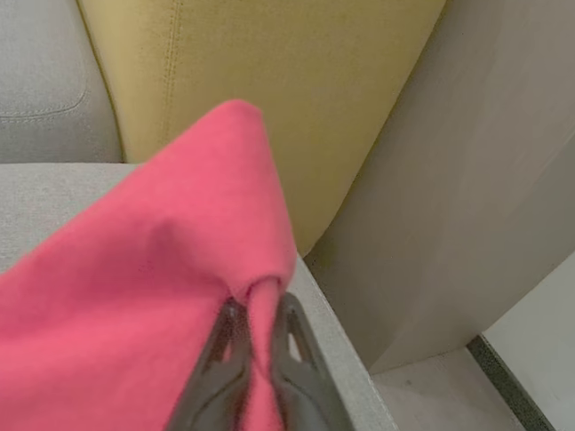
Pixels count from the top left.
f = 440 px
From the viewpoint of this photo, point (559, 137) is 42 cm away.
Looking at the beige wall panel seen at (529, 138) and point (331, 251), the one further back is point (331, 251).
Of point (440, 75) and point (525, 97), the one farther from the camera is point (440, 75).
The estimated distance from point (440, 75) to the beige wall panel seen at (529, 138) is 12 cm.
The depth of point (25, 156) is 43 cm.
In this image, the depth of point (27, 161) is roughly 44 cm.
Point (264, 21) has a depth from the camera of 40 cm.
